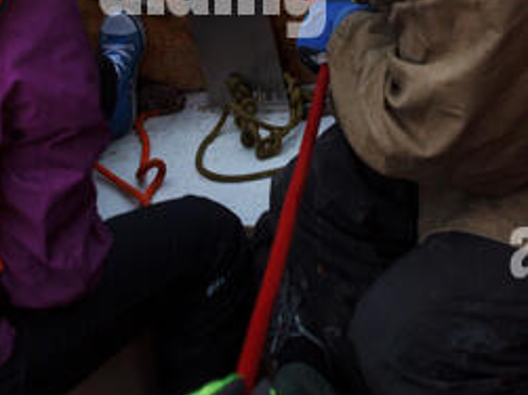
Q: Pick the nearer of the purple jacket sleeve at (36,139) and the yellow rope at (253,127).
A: purple jacket sleeve
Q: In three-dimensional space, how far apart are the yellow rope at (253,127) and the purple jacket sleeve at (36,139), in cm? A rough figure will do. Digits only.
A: 71
